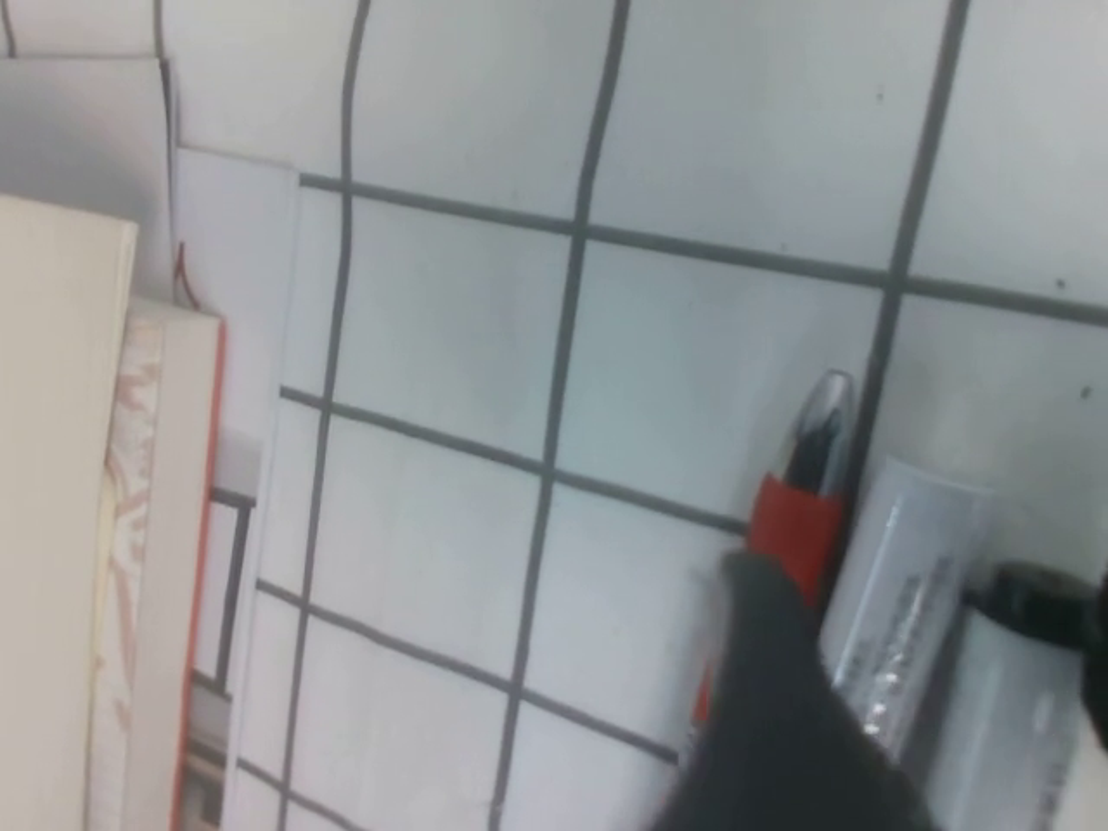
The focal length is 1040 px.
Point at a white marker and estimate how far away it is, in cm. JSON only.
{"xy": [901, 572], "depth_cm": 14.2}
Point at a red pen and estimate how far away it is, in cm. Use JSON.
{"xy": [793, 502], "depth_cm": 14.6}
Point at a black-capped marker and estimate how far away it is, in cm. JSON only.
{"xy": [1024, 693], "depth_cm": 14.2}
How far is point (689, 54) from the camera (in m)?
0.155
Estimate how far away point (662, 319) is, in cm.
16.2
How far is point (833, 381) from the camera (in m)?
0.147
